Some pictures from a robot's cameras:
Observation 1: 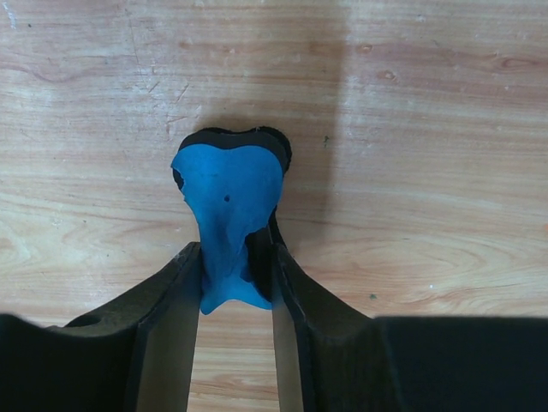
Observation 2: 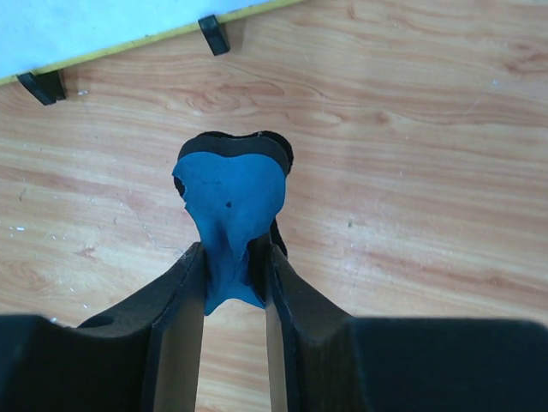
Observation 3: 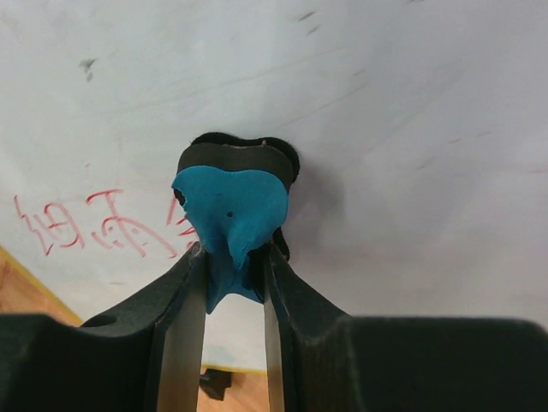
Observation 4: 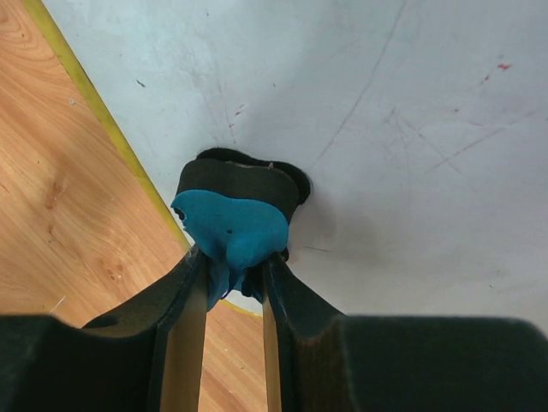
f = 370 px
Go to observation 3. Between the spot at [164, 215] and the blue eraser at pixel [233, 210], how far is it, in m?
0.056 m
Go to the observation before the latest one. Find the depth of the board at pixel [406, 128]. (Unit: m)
0.108 m
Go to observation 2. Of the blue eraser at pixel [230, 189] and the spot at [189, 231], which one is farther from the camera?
the spot at [189, 231]
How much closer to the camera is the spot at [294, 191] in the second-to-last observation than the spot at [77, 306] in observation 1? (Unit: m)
0.055 m
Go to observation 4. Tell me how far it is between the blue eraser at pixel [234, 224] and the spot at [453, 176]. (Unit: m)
0.062 m
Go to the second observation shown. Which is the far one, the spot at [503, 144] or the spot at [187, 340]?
the spot at [503, 144]
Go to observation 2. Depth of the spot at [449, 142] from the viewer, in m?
0.291 m
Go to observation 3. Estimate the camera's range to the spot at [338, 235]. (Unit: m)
0.144 m
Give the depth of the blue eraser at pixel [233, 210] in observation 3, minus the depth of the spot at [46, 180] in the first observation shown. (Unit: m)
-0.033 m
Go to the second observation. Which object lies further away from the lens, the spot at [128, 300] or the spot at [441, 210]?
the spot at [441, 210]
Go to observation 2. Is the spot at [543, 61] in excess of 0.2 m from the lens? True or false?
true
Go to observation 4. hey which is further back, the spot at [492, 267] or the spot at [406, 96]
the spot at [492, 267]
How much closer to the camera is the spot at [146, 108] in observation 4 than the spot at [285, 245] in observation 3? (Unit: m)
0.046 m
